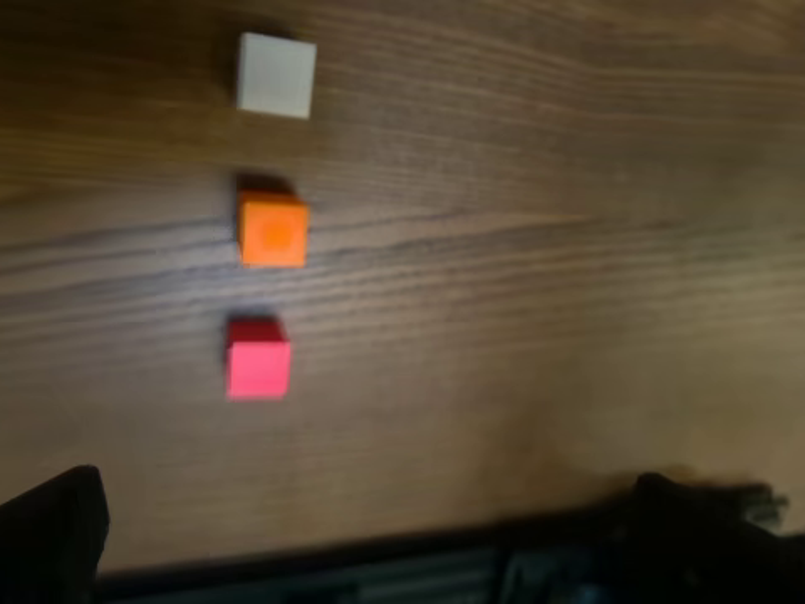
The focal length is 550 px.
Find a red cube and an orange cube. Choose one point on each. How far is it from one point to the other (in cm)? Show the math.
Red cube: pixel (260, 349), depth ≈ 23.4 cm
Orange cube: pixel (275, 215), depth ≈ 21.5 cm
Offset in the image plane ≈ 5.5 cm
Depth offset = 23.4 − 21.5 = 1.9 cm
Total distance = √(offset in the image plane² + depth offset²) = √(5.5² + 1.9²) = 5.8 cm
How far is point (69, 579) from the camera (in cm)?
8.9
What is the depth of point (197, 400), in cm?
26.3
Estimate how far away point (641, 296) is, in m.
0.322
